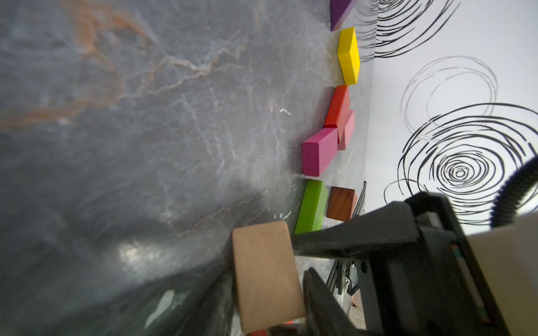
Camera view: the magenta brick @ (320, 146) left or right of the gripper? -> Compared with the jaws, the magenta brick @ (320, 146) is off to the right.
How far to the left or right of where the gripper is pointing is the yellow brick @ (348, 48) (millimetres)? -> Lining my fingers up with the yellow brick @ (348, 48) takes a sideways move of 93 mm right.
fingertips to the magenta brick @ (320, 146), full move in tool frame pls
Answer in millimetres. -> The fingertips will meet the magenta brick @ (320, 146) after a gripper-frame move of 44 mm right, 34 mm up and 84 mm forward.
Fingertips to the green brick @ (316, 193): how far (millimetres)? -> Distance from the claw tips to the green brick @ (316, 193) is estimated at 91 mm.
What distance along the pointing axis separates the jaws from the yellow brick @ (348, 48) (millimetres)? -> The approach depth from the fingertips to the yellow brick @ (348, 48) is about 187 mm.
